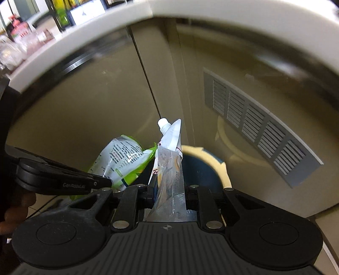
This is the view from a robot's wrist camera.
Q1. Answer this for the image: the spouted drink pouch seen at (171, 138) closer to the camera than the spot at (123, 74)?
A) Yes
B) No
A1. A

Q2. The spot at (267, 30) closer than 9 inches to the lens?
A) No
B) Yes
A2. B

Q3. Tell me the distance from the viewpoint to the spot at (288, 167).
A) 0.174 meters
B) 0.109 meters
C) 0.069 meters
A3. A

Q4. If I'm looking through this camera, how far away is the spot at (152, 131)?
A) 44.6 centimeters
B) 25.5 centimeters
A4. A

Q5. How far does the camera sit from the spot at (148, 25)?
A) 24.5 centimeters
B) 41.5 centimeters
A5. A

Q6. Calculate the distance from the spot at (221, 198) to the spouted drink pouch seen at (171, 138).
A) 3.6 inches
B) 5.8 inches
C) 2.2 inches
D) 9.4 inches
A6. A

